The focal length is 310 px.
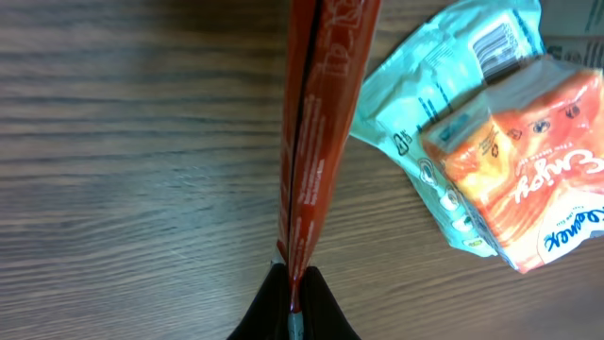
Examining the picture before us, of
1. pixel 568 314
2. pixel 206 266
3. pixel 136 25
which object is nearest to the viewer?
pixel 136 25

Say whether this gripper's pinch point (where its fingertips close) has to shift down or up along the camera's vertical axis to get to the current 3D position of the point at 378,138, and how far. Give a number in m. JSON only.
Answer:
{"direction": "up", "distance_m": 0.047}

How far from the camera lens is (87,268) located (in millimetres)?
138

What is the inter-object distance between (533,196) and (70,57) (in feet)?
0.54

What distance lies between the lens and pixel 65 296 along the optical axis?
0.471ft

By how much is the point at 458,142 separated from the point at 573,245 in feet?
0.23

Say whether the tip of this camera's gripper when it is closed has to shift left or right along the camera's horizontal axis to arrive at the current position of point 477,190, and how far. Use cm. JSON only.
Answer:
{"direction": "right", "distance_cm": 6.3}

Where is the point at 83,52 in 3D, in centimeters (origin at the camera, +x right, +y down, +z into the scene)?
(-6.7, -3.6, 9.5)

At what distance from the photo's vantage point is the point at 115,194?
4.83 inches

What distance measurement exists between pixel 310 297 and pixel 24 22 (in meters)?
0.11

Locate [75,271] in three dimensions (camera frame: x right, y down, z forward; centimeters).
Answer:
(-10.2, 4.7, 13.7)

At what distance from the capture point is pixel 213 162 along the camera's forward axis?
12.6 centimetres

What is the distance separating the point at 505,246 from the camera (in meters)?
0.12

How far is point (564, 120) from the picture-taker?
0.313 feet

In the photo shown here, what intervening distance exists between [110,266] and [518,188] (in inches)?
6.83

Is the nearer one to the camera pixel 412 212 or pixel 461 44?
pixel 461 44

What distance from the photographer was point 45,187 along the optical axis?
0.11 meters

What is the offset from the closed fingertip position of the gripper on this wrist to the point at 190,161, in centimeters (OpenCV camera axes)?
(-4.4, -3.8, 2.8)

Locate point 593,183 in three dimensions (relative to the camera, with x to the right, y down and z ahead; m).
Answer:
(0.106, 0.005, 0.109)

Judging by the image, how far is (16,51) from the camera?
9.1 centimetres

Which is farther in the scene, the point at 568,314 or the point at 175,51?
the point at 568,314

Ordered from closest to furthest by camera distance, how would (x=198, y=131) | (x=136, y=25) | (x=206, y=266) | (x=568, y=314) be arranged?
(x=136, y=25)
(x=198, y=131)
(x=206, y=266)
(x=568, y=314)

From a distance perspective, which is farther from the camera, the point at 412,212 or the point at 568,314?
the point at 568,314

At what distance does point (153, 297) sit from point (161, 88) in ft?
0.36

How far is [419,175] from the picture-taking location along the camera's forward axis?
0.410 feet

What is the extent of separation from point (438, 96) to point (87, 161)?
0.13 m

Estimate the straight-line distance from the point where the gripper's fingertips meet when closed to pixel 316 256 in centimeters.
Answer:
7.8
